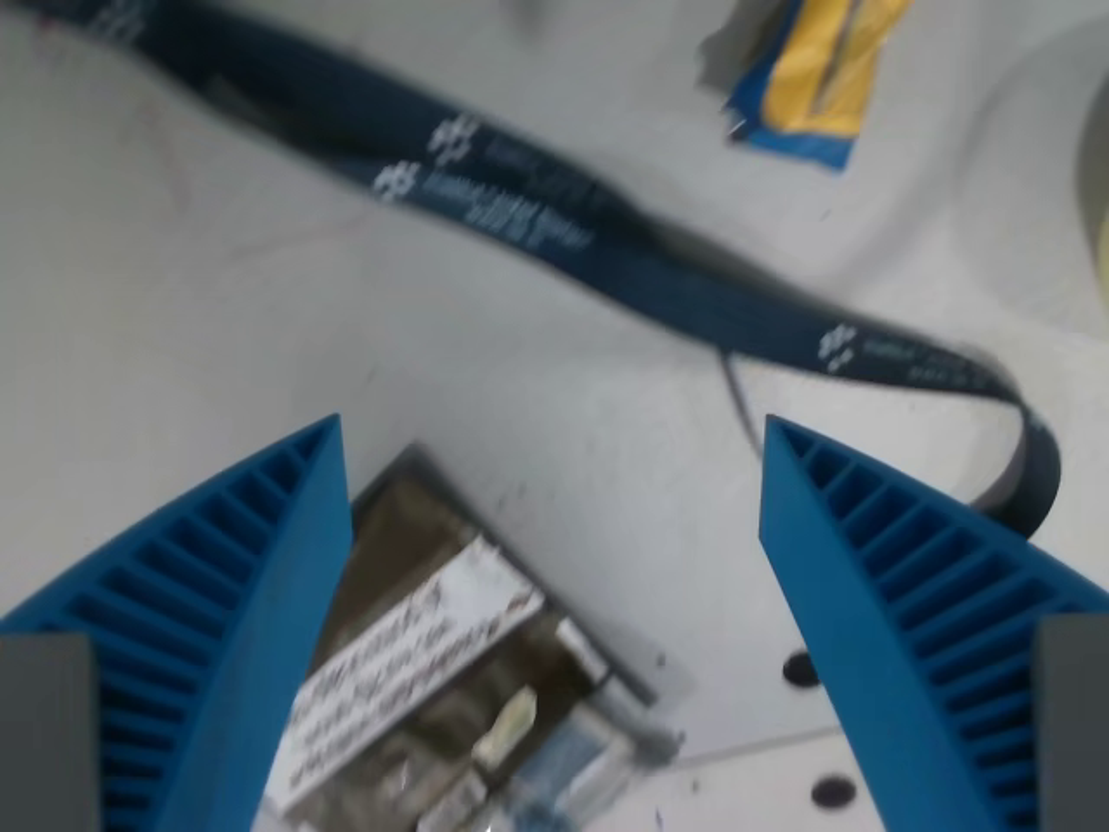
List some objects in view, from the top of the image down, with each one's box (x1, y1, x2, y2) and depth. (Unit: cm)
1. dark blue lanyard: [28, 0, 1060, 536], 31.1 cm
2. yellow and blue wrapper: [728, 0, 911, 170], 28.5 cm

